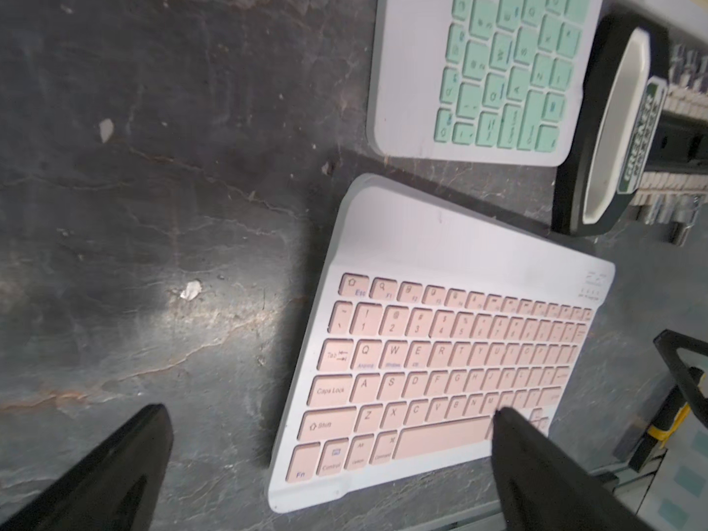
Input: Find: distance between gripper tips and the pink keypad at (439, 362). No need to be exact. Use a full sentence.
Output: The distance from the fingertips to the pink keypad at (439, 362) is 12 cm.
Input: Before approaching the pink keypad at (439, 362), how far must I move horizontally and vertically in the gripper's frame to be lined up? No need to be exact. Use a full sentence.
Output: The in-plane displacement from the gripper axis to the pink keypad at (439, 362) amounts to 7 cm to the right and 6 cm down.
